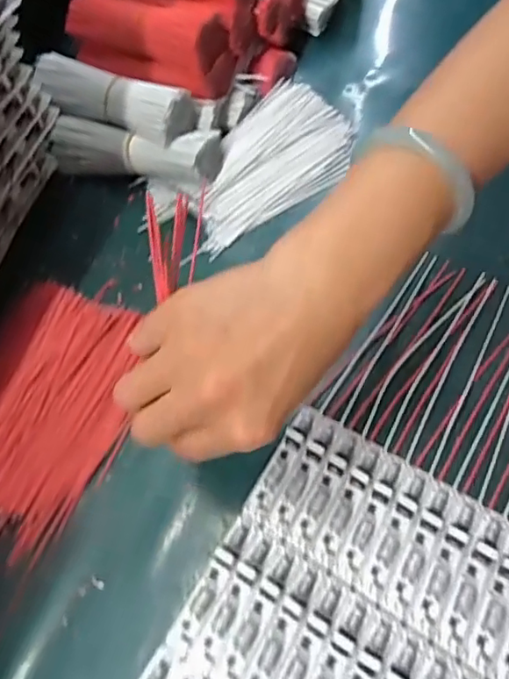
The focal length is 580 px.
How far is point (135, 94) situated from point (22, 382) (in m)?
0.233

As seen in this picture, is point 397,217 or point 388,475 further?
point 388,475

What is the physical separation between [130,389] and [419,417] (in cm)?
18.9

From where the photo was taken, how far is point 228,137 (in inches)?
18.28

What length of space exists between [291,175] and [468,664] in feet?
1.107

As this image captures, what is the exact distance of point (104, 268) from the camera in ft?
1.467

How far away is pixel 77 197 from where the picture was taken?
48.8cm

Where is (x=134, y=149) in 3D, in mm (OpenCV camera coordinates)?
(-96, -155, 446)

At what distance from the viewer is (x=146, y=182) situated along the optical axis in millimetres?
477

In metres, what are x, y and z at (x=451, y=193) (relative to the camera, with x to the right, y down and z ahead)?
(0.096, -0.073, 0.268)

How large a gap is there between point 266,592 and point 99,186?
34.0cm

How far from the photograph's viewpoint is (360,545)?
0.346 metres

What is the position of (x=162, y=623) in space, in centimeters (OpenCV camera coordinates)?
(-4.9, 14.9, 34.7)

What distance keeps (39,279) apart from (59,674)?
0.249 m

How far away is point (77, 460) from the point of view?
388 millimetres

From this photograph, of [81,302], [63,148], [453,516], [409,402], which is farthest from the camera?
[63,148]

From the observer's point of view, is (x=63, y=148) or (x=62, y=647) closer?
(x=62, y=647)

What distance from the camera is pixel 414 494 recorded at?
1.142ft

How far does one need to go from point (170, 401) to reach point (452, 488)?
18.2 cm

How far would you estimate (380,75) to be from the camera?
0.482 metres

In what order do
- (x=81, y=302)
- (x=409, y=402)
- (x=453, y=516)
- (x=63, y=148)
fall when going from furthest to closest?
(x=63, y=148) → (x=81, y=302) → (x=409, y=402) → (x=453, y=516)

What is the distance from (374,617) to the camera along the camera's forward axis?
13.04 inches

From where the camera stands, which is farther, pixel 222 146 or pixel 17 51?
pixel 222 146
